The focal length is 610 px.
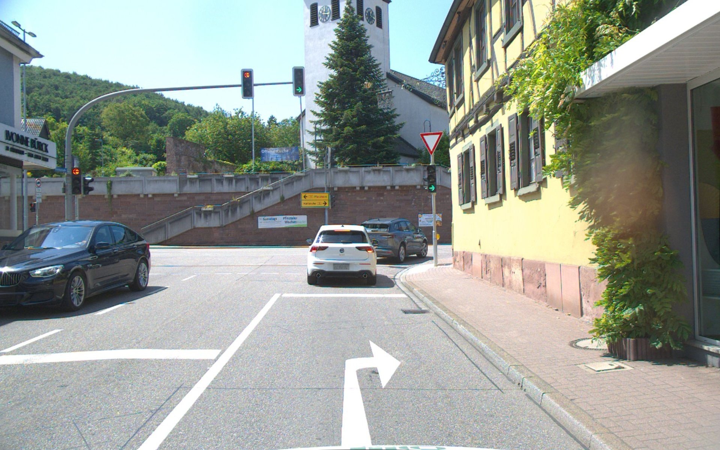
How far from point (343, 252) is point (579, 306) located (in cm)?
688

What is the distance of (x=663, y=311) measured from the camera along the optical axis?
5.92 m

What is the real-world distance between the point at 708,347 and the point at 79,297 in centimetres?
982

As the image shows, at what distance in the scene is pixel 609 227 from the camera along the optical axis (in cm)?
608

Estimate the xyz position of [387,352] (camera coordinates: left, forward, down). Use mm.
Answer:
(-258, 7200, 1487)

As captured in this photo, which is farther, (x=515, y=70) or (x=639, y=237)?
(x=515, y=70)

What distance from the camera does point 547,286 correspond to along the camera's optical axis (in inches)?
401

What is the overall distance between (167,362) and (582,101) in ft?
17.1

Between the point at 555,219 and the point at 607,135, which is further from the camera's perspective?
the point at 555,219

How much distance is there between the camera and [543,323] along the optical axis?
822 centimetres

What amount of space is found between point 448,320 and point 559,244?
2.09 m

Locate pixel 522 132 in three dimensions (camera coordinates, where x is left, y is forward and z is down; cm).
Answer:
(-291, 1126, -158)

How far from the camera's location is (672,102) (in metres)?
5.98

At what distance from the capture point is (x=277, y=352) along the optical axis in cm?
718

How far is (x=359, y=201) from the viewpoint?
1728 inches

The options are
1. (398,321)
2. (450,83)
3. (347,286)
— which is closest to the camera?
(398,321)

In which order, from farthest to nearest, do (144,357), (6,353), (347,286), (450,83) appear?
(450,83), (347,286), (6,353), (144,357)

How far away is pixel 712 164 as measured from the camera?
601cm

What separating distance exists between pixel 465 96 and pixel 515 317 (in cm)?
797

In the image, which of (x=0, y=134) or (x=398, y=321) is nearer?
(x=398, y=321)

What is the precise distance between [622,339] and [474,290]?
20.8ft

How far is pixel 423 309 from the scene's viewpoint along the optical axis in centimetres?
1111

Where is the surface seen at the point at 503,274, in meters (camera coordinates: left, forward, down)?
(-2.95, 12.96, 1.09)
